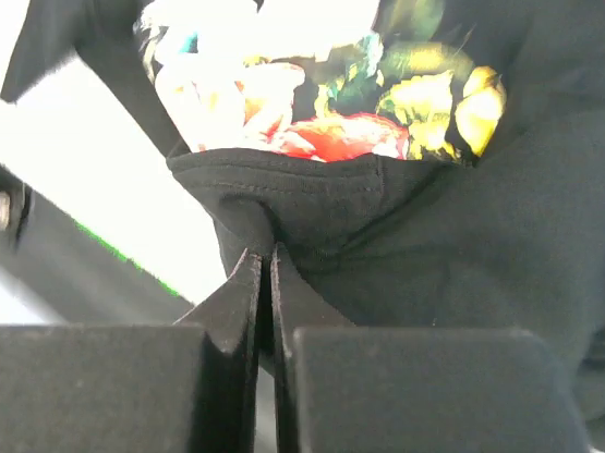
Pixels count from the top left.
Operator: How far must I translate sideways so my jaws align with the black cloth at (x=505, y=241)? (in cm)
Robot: 10.5 centimetres right
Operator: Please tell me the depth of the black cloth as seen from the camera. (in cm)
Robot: 19.0 centimetres
